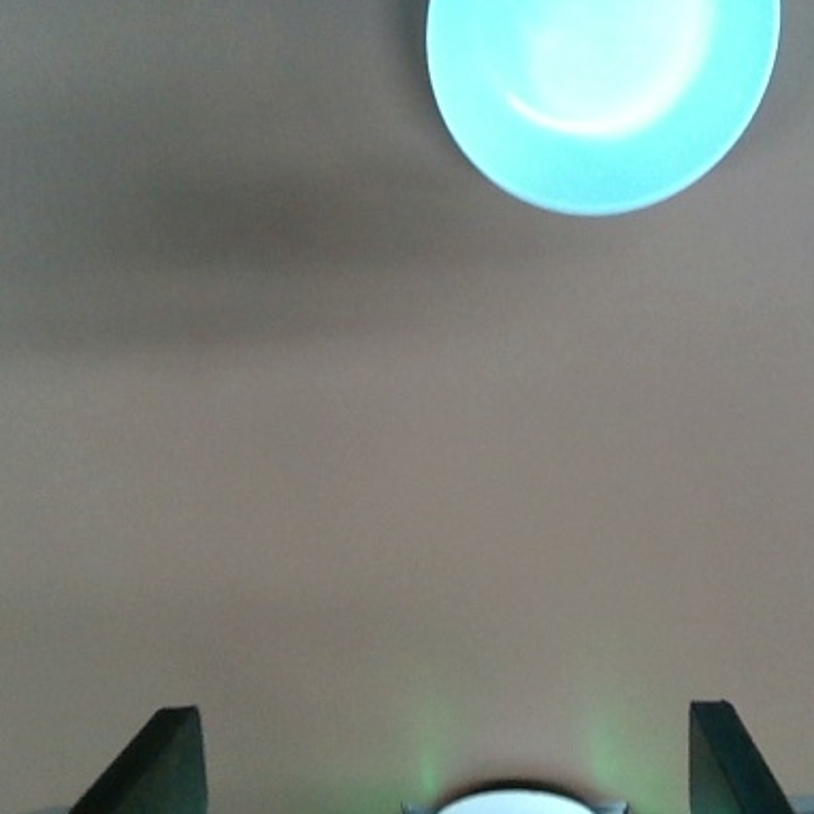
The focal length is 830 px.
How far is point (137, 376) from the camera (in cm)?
41.3
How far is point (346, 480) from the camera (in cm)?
45.3
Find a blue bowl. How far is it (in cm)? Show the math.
Location: (604, 35)
Opposite edges: (429, 58), (774, 58)
Size in the image = 774 − 429 = 345 px
Actual size ≈ 11.9 cm
Distance from the camera = focal length × actual size ÷ size in the image = 830 × 11.9 ÷ 345 = 28.6 cm
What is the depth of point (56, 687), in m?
0.576
